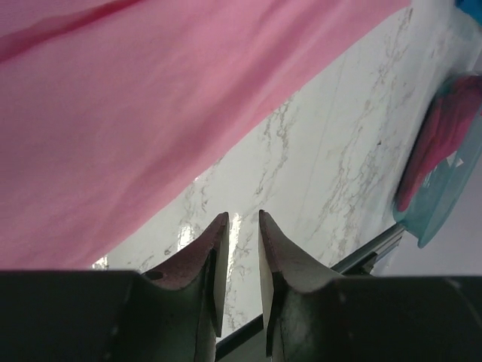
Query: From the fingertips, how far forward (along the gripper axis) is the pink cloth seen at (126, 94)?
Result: 5.2 cm in the pointing direction.
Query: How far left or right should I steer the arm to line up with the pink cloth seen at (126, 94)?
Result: Around 6.1 cm to the left.
